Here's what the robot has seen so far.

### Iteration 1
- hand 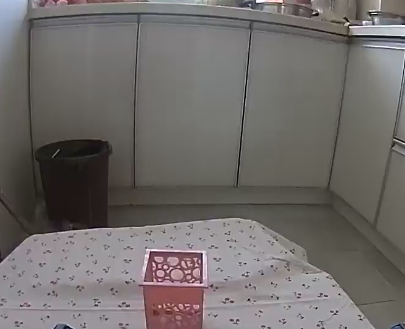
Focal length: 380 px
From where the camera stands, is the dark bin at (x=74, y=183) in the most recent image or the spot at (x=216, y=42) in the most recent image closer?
The dark bin at (x=74, y=183) in the most recent image is nearer the lens.
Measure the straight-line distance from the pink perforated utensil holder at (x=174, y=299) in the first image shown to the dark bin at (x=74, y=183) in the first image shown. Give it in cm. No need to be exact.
Estimated: 81 centimeters.

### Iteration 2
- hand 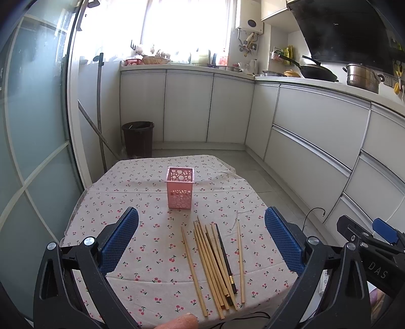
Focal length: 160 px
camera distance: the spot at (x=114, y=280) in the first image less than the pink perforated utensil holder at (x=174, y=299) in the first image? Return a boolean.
false
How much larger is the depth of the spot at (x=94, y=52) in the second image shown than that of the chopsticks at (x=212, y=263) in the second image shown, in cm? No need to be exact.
The spot at (x=94, y=52) in the second image shown is 23 centimeters farther back.

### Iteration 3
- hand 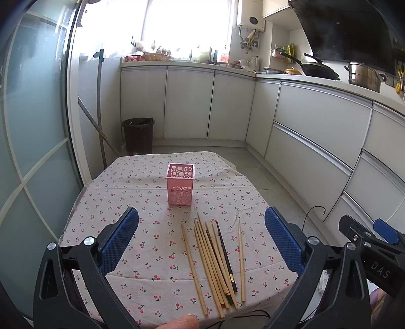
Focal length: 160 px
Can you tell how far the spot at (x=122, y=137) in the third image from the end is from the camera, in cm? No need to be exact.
Estimated at 138 centimeters.

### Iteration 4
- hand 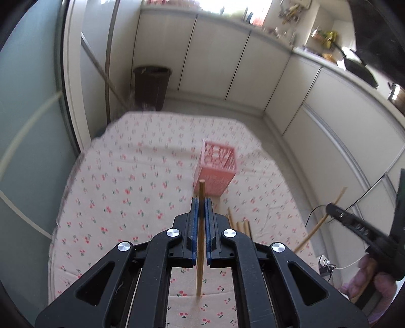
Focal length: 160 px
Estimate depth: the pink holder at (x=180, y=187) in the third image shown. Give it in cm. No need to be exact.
41 centimeters or so.
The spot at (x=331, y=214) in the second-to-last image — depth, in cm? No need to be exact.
About 57 centimeters.
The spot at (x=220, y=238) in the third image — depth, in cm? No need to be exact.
I'd say 35 centimeters.
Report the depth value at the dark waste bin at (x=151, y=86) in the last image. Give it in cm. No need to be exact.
It's about 84 centimeters away.
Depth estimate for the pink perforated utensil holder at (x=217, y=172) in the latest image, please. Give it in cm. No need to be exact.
Maybe 31 centimeters.
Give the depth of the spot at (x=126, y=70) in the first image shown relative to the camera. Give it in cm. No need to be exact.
Its depth is about 131 centimeters.
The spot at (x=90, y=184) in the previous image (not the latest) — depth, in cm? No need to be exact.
Close to 47 centimeters.
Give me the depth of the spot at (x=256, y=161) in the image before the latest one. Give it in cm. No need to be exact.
The spot at (x=256, y=161) in the image before the latest one sits about 137 centimeters away.
